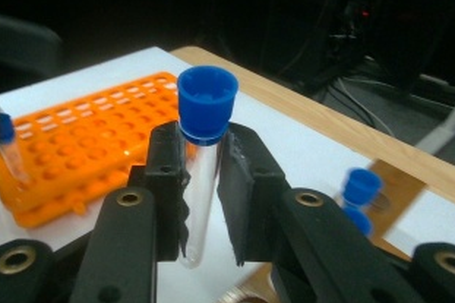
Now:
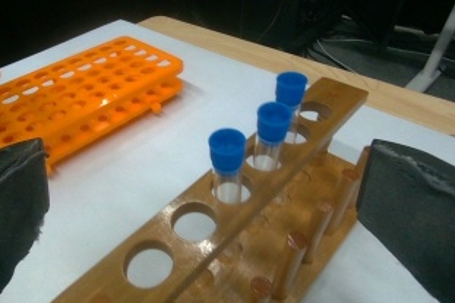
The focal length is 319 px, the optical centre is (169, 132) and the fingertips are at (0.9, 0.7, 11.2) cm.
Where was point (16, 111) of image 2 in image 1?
[56, 144]
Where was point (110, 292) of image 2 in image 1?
out of view
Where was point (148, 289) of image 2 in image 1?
out of view
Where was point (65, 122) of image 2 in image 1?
[104, 163]
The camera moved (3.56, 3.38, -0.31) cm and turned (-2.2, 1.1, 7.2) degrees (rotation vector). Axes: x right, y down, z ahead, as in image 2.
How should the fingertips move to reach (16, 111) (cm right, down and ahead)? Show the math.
In image 1: (56, 144)
Lens distortion: small
With the camera's turn undone = (56, 144) rotated by (2.2, -1.1, -7.2) degrees = (51, 146)
Disparity in x = 51 - 16 = 35 px
Pixels from centre = 51 - 169 = -118 px
Depth = (focal length * move right - pixels from centre * move ahead) / disparity = (319 * 3.56 - (-118) * (-0.31)) / 35 = (1135.64 - 36.58) / 35 = 1099.06 / 35 = 31.4 cm
Right of the camera = (x - centre x) * depth / focal length = (16 - 169) * 31.4 / 319 = -15.1 cm
Down from the camera = (y - centre y) * depth / focal length = (111 - 132) * 31.4 / 319 = -2.1 cm
Offset = (right, down, depth) - fingertips = (-15.1, -2.1, 31.4) - (0.9, 0.7, 11.2) = (-16.0, -2.8, 20.2) cm
Between the fingers? no
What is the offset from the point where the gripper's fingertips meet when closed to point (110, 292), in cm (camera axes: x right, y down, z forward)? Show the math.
In image 1: out of view, so can't triangulate
Estimated depth ~ 13.5 cm
Right of the camera = (x - centre x) * depth / focal length = (110 - 169) * 13.5 / 319 = -2.5 cm
Down from the camera = (y - centre y) * depth / focal length = (292 - 132) * 13.5 / 319 = 6.8 cm
Offset = (right, down, depth) - fingertips = (-2.5, 6.8, 13.5) - (0.9, 0.7, 11.2) = (-3.4, 6.1, 2.3) cm
Between the fingers? no
